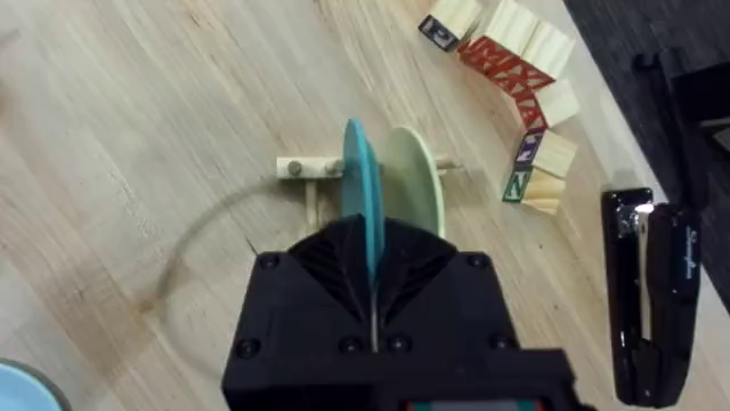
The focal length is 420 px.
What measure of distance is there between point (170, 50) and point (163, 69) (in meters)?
0.014

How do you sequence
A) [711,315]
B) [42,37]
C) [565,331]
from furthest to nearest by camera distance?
[711,315] → [565,331] → [42,37]

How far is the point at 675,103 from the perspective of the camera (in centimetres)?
128.4

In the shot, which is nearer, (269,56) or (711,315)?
(269,56)

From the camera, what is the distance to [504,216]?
0.342 m

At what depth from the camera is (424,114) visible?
327 mm

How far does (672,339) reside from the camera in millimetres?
314

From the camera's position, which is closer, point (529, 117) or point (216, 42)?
point (216, 42)

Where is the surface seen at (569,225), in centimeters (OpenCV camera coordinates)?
(16.9, 2.2, 35.3)

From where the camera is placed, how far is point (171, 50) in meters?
0.294

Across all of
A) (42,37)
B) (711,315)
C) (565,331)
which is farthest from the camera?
(711,315)

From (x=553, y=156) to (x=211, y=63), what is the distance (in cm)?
26.1

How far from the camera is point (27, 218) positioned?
11.14 inches

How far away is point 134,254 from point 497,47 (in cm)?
29.0

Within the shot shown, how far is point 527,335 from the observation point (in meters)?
0.350

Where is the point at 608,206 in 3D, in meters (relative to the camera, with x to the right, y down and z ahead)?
(0.200, 0.006, 0.350)

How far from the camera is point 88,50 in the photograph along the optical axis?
11.22 inches

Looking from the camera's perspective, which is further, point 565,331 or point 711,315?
point 711,315

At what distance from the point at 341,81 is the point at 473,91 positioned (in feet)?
0.348

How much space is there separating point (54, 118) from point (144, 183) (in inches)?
2.82

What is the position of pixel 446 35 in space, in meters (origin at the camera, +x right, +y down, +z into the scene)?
(0.056, -0.121, 0.307)

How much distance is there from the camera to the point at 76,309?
29.0 centimetres

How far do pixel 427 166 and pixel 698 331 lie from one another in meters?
0.344
